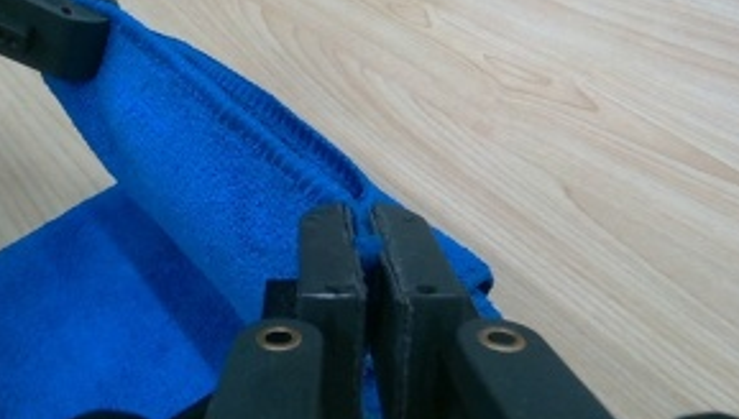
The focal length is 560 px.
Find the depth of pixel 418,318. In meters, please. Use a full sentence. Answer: The camera is separated from pixel 418,318 by 0.074 meters.
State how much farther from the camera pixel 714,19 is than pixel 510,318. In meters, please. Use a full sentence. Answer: Seen from the camera, pixel 714,19 lies further off than pixel 510,318 by about 0.107 meters.
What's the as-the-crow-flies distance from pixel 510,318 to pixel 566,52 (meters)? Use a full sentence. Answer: A string stretched from pixel 510,318 to pixel 566,52 would measure 0.157 meters.
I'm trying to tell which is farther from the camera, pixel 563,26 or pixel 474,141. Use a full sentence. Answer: Between pixel 563,26 and pixel 474,141, the greater distance from the camera belongs to pixel 563,26.
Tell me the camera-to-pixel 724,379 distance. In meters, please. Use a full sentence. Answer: Pixel 724,379 has a depth from the camera of 0.186 meters.
